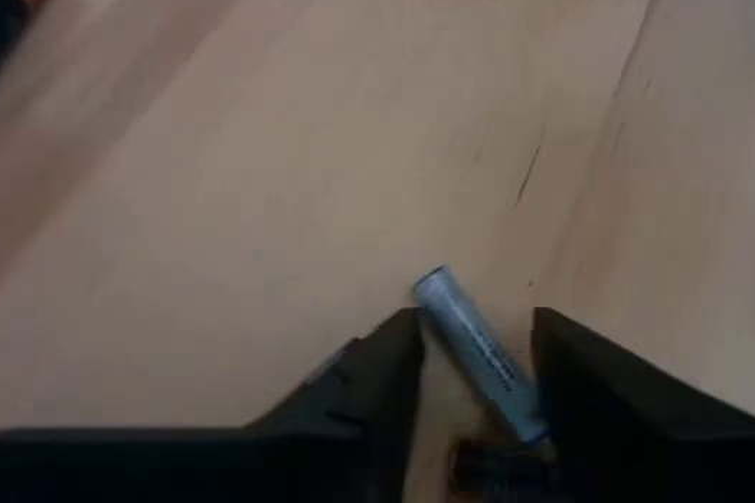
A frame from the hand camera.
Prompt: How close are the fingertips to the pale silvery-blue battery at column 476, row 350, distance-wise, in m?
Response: 0.018

